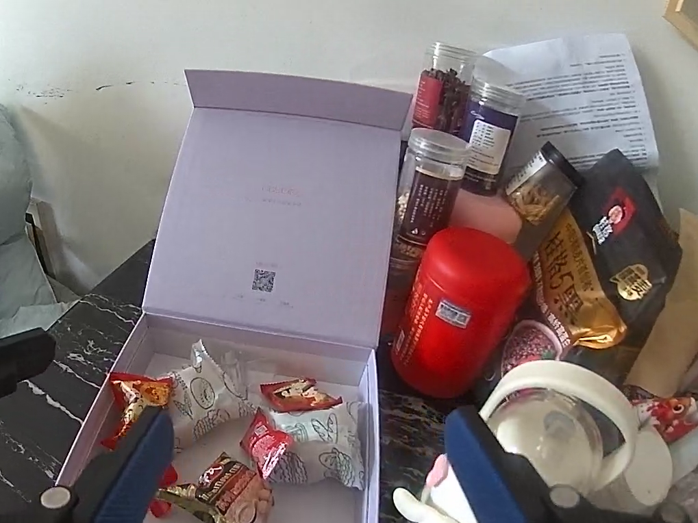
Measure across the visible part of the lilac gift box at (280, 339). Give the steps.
Physical size ≈ 22.8 cm
Opposite edges: (134, 329), (375, 347)
Size in the image = sqrt((375 - 134)^2 + (347 - 329)^2) = 242 px
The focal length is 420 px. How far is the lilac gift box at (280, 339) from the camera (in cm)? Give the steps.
Depth = focal length * physical size / size in the image = 420 * 22.8 / 242 = 39.6 cm
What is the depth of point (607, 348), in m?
0.26
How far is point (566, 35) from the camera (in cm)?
34.6
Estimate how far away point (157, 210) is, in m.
0.71
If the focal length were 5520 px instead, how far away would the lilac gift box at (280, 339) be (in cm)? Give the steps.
Depth = focal length * physical size / size in the image = 5520 * 22.8 / 242 = 520.1 cm
